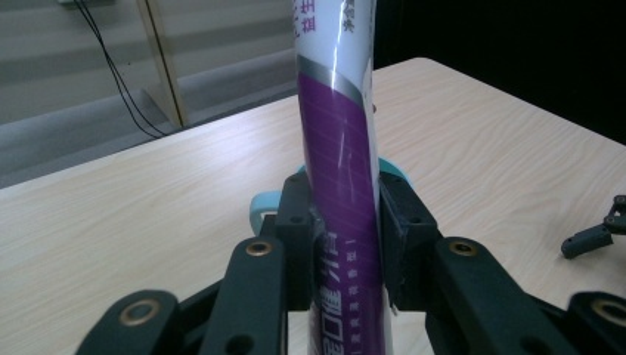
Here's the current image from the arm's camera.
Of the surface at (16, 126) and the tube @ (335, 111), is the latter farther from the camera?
Nope
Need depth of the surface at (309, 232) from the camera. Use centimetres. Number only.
7.8
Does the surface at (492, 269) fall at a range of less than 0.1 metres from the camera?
Yep
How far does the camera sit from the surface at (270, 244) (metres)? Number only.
0.073
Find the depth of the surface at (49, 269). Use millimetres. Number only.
280
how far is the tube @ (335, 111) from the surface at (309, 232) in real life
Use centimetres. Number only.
3.1
